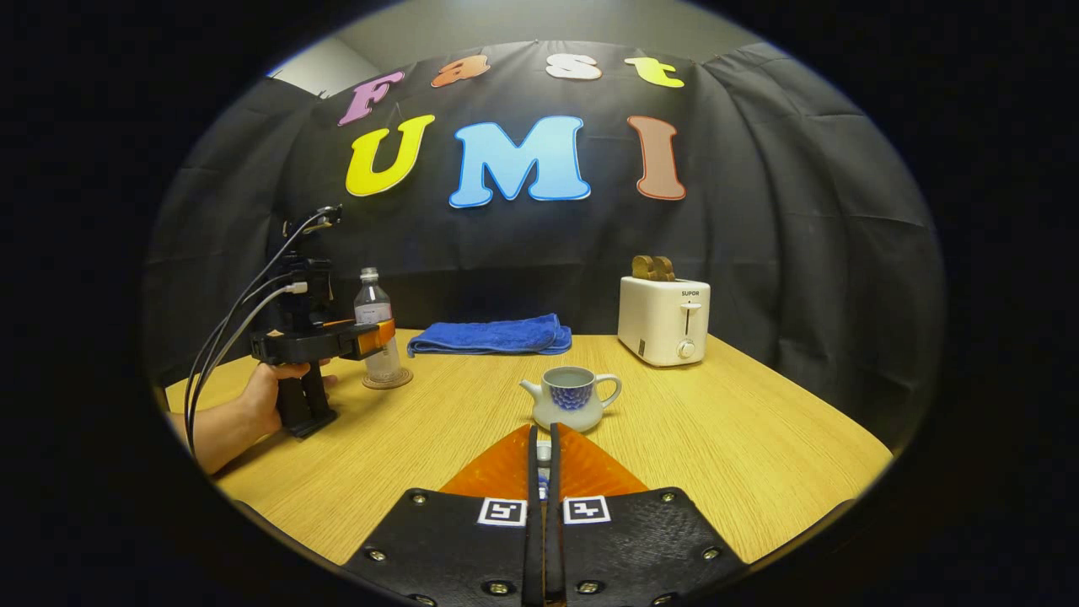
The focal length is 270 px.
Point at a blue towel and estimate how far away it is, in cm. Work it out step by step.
Position in the image: (526, 335)
Opposite edges: (415, 336), (570, 333)
Size in the image = √((570 − 415)² + (336 − 333)²) = 155 px
Real size ≈ 34.9 cm
Distance = focal length × real size / size in the image = 270 × 34.9 / 155 = 60.8 cm
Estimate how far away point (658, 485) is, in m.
0.170
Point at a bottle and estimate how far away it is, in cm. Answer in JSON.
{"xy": [373, 300], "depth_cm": 36.9}
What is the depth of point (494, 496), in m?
0.075
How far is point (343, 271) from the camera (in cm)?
65.8
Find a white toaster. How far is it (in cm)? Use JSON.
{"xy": [661, 306], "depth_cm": 41.9}
